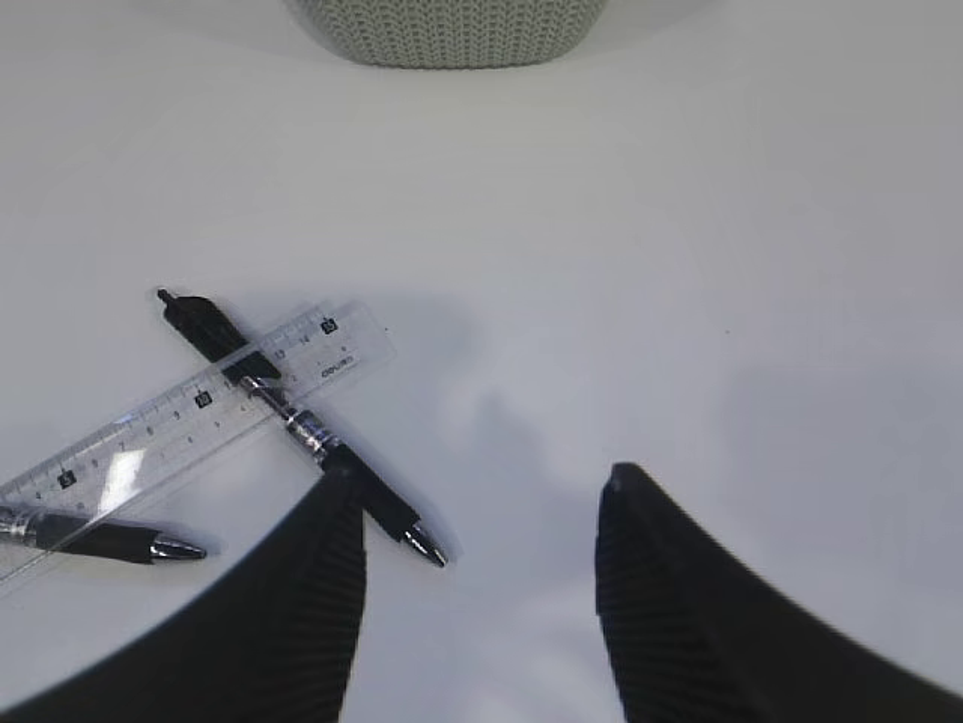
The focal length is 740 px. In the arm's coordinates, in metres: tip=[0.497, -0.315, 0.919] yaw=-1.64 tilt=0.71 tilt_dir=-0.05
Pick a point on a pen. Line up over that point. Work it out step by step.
Pen: at (300, 428)
Going straight down, the gripper lands at: (477, 521)
Gap right in the picture ≈ -0.061 m
Gap up in the picture ≈ 0.032 m
Picture right, in the arm's axes = (cos(yaw), sin(yaw)) = (cos(-1.64), sin(-1.64)) = (-0.069, -0.998)
Picture up, in the arm's axes = (-sin(yaw), cos(yaw)) = (0.998, -0.069)
Move = gap right * picture right + gap up * picture up = -0.061 * (-0.069, -0.998) + 0.032 * (0.998, -0.069) = (0.036, 0.059) m
Target = tip + move = (0.497, -0.315) + (0.036, 0.059) = (0.533, -0.256) m
Distance to move = sqrt(0.036^2 + 0.059^2) = 0.069 m
Lined up before moving (within 0.02 m)? 0.069 >= 0.02, so no
